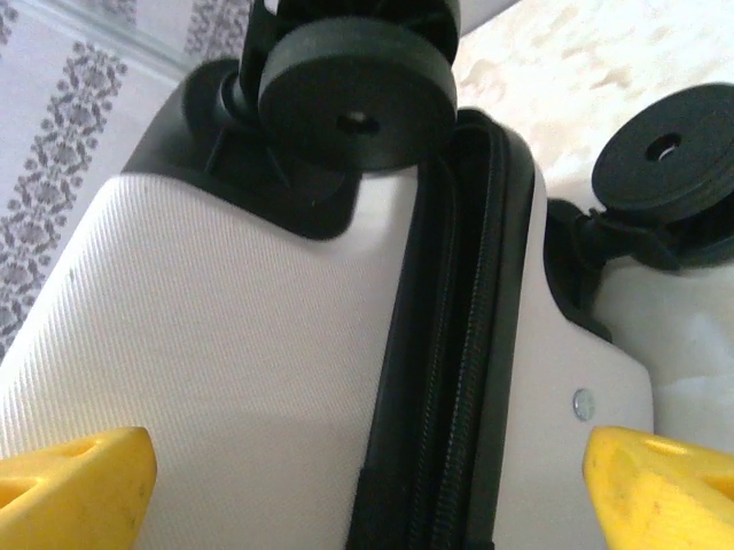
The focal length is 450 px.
If the gripper moves 20 centimeters in the direction it points, is it still short of the caster wheel at x=663, y=172, or not?
No.
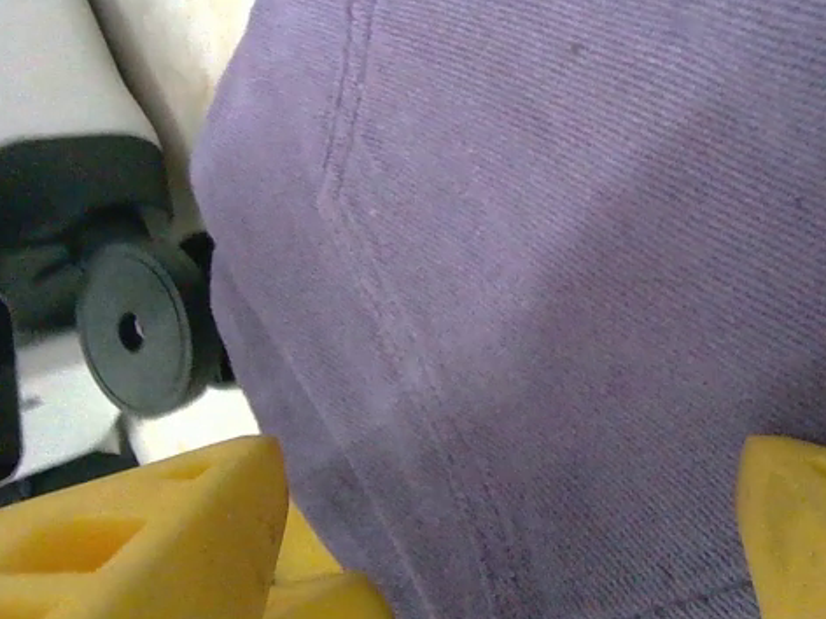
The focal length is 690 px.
If the gripper moves 4.4 centimeters in the direction it points, is it still short of the caster wheel at x=144, y=315, or not?
Yes.
